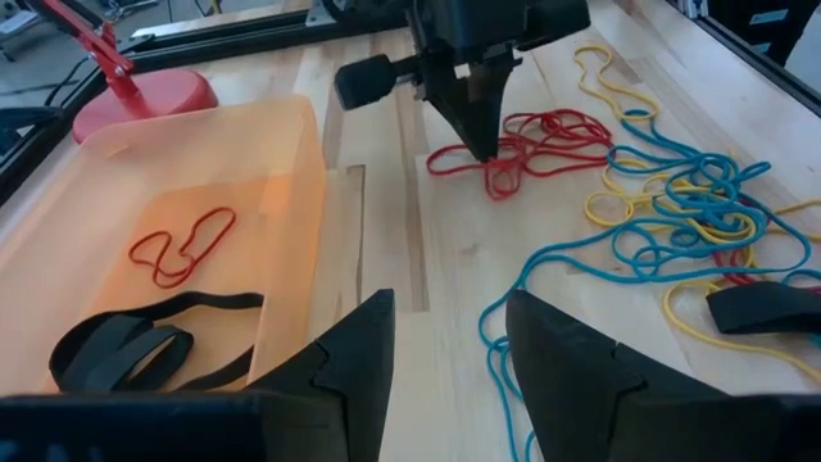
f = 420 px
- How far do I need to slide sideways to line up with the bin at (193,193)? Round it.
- Approximately 21 cm left.
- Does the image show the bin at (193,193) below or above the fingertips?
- The bin at (193,193) appears above the fingertips in the image.
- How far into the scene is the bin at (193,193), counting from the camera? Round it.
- Somewhere near 37 cm.
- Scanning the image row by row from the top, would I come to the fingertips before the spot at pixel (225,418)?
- Yes.
